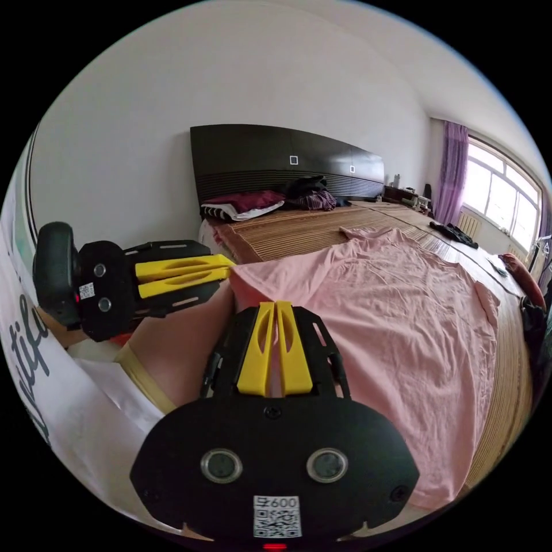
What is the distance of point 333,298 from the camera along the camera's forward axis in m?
0.435

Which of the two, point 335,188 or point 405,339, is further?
point 335,188

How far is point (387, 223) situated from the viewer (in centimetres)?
109.4

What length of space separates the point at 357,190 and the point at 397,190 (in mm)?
1223

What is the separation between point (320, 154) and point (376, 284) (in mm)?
2000

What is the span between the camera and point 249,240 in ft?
2.603

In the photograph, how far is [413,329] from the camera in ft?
1.040

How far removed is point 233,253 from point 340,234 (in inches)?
23.20

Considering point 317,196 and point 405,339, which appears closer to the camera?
point 405,339

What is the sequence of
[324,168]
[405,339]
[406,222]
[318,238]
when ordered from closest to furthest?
[405,339]
[318,238]
[406,222]
[324,168]

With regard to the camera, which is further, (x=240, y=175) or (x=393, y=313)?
(x=240, y=175)

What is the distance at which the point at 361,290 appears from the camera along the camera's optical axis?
450 millimetres

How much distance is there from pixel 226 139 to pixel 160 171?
28.15 inches

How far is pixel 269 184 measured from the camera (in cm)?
158.8

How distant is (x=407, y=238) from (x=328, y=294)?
32.61 inches

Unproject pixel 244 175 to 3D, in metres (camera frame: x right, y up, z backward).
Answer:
(-0.324, 1.096, -1.427)

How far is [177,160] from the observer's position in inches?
44.65

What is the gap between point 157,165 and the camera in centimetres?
105.8

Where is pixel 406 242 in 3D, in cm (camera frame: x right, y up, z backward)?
(79.3, 24.2, -78.4)

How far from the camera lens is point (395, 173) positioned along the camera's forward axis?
8.346 feet

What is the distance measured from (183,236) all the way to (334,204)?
1.622 m

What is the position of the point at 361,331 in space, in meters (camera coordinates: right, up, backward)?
(0.191, -0.108, -0.322)

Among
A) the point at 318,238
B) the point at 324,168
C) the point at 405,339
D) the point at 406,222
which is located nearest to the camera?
the point at 405,339
